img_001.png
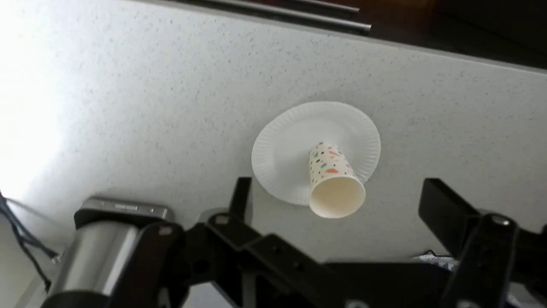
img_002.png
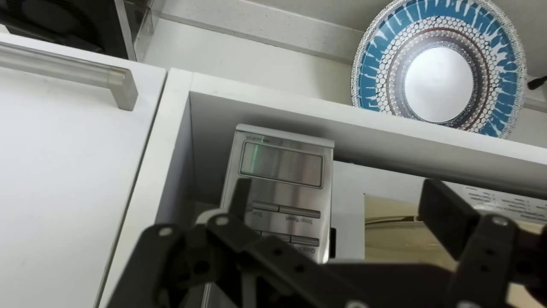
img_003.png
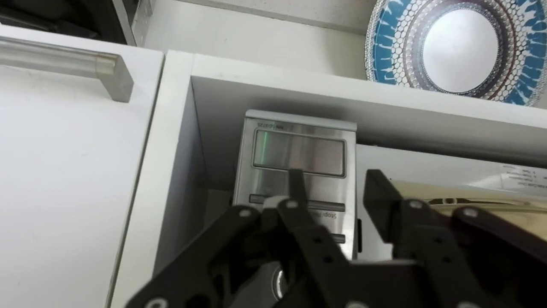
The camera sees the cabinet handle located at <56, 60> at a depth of 0.178 metres.
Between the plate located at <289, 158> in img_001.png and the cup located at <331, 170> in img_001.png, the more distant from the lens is the plate.
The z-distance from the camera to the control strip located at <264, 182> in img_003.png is 0.220 metres.
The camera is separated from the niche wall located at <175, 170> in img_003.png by 0.214 metres.
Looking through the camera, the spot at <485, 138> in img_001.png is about 0.523 metres away.
